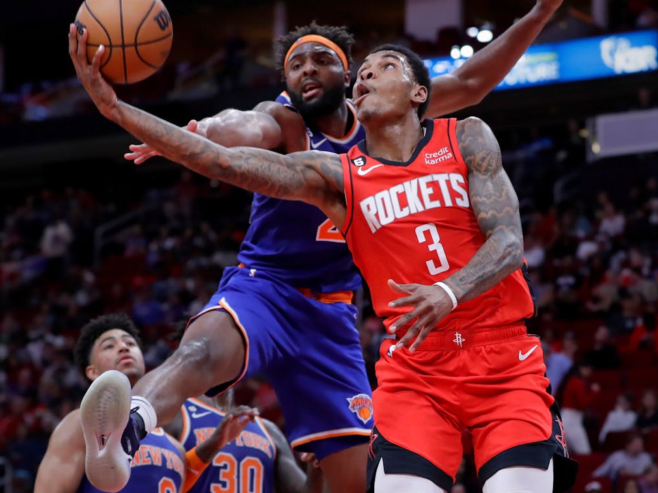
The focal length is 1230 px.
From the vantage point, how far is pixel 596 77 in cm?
2092

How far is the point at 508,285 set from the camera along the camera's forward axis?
16.1 ft

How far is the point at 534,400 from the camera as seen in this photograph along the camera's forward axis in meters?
4.75

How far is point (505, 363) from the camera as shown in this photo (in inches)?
189

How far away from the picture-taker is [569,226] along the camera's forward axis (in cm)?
1815

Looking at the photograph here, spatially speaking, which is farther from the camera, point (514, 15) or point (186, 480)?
point (514, 15)

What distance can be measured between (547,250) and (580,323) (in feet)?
7.92

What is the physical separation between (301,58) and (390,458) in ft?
7.43

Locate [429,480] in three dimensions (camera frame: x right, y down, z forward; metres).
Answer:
(0.38, 0.88, 4.62)

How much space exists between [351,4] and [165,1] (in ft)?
15.4

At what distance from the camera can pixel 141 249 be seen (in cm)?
2318

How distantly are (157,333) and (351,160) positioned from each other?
1398cm

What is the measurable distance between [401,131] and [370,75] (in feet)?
0.91

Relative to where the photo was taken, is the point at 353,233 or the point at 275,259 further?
the point at 275,259

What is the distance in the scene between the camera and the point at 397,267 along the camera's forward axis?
4.93m

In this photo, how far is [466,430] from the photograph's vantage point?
16.0 feet

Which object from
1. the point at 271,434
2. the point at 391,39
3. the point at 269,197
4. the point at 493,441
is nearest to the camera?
the point at 493,441

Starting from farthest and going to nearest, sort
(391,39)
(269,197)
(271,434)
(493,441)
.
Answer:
(391,39) → (271,434) → (269,197) → (493,441)

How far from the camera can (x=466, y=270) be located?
15.1 ft

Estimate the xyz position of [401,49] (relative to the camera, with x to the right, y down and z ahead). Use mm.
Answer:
(316, -854, 5298)

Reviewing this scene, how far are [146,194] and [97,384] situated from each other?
70.9ft

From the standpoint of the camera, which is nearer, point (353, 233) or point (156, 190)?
point (353, 233)

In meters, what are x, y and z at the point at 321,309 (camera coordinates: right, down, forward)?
(-0.04, 0.31, 6.06)
